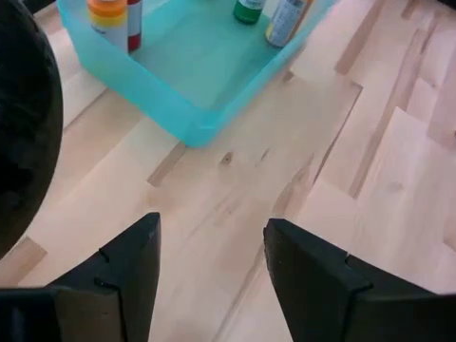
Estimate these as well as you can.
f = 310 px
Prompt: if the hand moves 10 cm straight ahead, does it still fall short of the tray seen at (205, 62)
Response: Yes.

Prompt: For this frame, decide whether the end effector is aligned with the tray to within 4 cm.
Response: No.

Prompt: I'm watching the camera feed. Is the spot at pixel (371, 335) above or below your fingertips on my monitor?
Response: Below.

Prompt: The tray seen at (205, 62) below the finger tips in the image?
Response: No.

